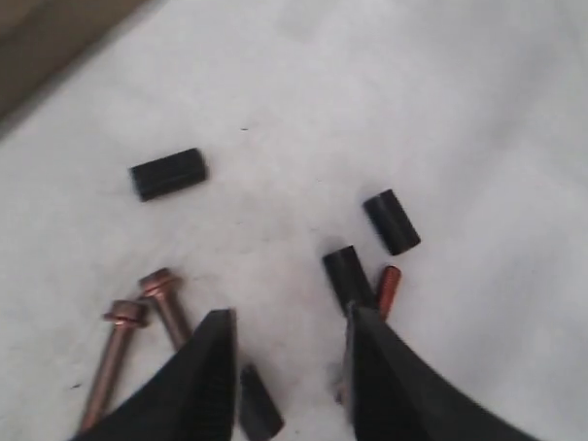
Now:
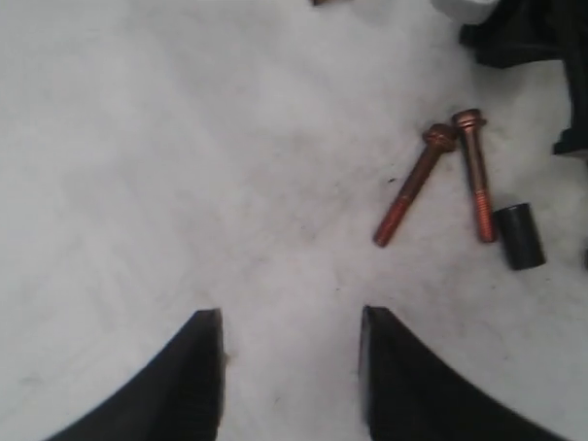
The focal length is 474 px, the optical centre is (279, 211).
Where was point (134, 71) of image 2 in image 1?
out of view
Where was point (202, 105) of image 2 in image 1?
out of view
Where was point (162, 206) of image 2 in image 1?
out of view
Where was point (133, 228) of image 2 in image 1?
out of view
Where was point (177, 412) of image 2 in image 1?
on the gripper
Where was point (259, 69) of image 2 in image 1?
out of view
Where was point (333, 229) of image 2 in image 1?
out of view
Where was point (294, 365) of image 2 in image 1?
out of view
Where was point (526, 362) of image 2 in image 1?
out of view
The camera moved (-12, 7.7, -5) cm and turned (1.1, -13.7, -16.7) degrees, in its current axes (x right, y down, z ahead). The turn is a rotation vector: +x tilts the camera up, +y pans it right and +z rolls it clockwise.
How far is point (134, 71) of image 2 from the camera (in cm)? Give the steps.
Same point in image 1: out of view, so can't triangulate
Depth by eye ≈ 27.6 cm
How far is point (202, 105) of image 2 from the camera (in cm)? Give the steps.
Same point in image 1: out of view, so can't triangulate
Depth by eye ≈ 27.5 cm
